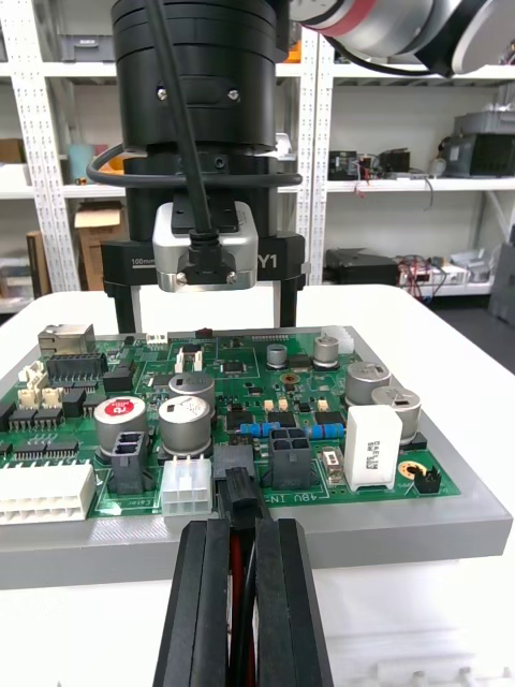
1. the depth at the white block seen at (x=371, y=439) (cm)?
13.1 cm
2. Would you mind estimating how wide the white block seen at (x=371, y=439) is (cm)?
1.7 cm
3. Please, the length of the white block seen at (x=371, y=439) (cm)?
2.6 cm
